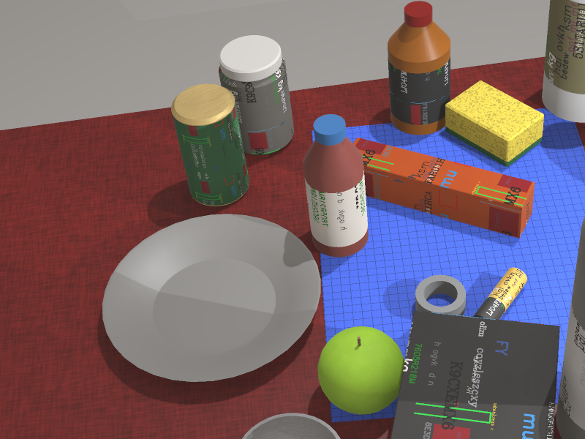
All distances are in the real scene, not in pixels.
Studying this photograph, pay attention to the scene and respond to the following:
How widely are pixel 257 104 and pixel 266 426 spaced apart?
1.248 ft

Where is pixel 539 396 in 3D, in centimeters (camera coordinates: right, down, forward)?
(19.4, 13.9, 82.8)

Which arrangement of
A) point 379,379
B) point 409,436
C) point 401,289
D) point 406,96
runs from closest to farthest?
point 409,436 < point 379,379 < point 401,289 < point 406,96

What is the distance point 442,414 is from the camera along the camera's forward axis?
82.5 cm

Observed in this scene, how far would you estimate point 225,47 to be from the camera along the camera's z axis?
3.744 ft

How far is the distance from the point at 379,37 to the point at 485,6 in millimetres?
317

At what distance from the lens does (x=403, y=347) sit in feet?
3.217

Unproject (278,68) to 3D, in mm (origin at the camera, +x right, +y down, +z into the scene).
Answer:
(-15, -162, 1126)

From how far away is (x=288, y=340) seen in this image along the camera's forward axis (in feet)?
3.197

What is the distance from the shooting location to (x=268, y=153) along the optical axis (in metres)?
1.185

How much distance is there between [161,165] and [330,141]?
286 millimetres

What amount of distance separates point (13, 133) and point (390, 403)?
60.9 centimetres

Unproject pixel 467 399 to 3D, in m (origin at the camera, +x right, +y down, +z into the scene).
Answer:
(0.138, 0.143, 0.832)

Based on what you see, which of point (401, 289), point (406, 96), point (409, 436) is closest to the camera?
point (409, 436)

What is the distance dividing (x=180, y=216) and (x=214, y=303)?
136mm

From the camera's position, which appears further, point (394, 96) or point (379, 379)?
point (394, 96)

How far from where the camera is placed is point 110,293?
1.037 meters

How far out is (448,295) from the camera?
101.9 centimetres

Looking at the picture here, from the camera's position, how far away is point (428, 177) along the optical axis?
107.4cm

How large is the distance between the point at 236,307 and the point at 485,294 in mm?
242

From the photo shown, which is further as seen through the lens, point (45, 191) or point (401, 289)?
point (45, 191)

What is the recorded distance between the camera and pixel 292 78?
2775 millimetres
